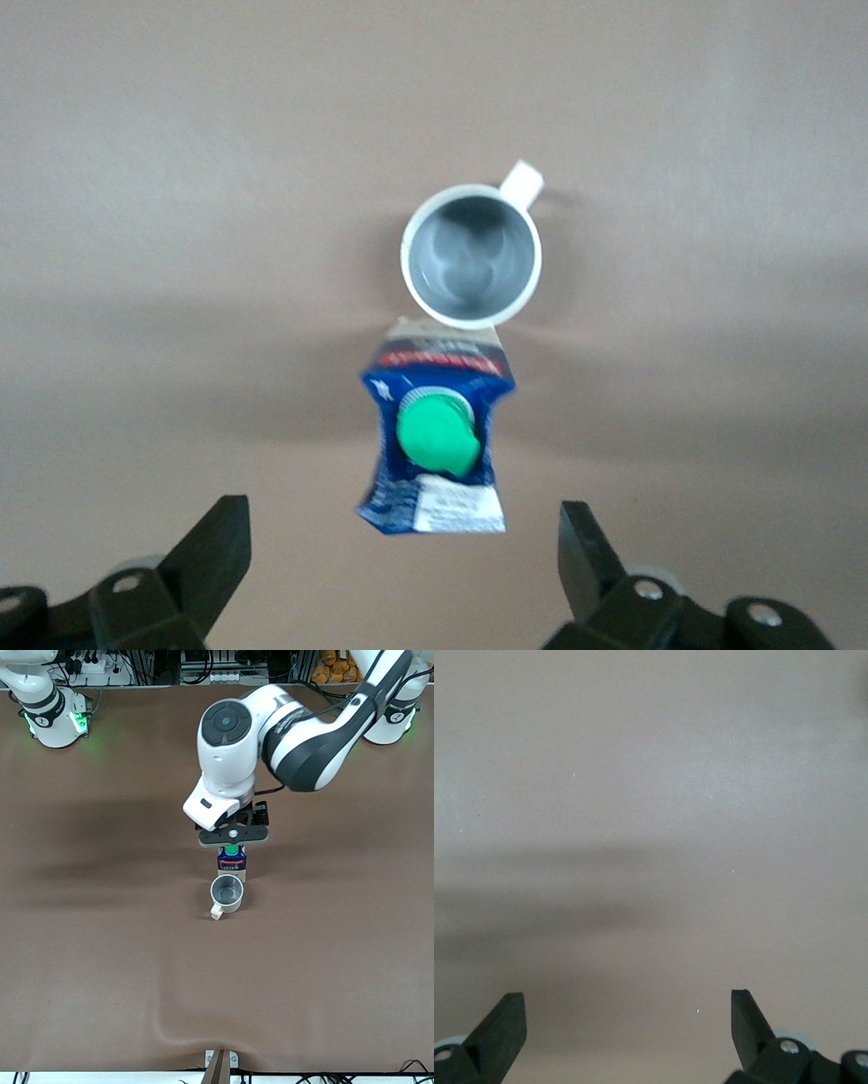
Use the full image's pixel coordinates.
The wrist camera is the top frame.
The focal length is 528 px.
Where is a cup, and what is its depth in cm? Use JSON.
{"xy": [471, 256], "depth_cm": 40.4}
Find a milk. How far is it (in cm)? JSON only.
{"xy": [437, 444], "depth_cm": 23.7}
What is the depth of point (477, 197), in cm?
32.2
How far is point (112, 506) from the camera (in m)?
0.45
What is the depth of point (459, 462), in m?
0.24
